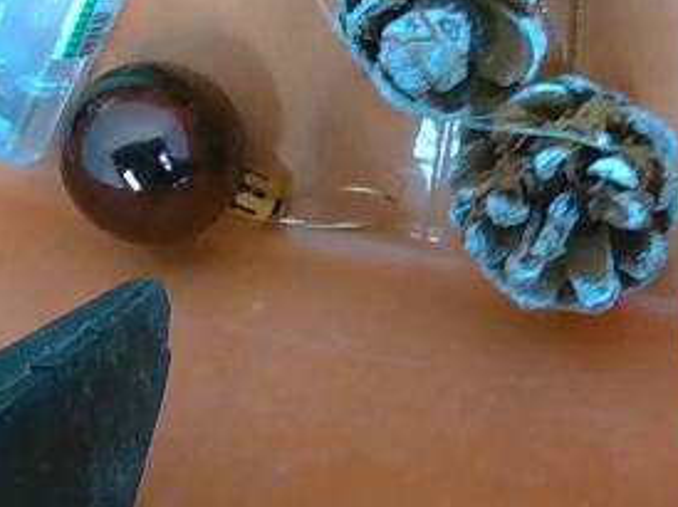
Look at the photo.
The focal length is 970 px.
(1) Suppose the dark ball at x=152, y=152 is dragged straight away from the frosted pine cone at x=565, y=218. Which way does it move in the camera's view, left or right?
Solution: left
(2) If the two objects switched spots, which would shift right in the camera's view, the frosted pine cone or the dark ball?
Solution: the dark ball
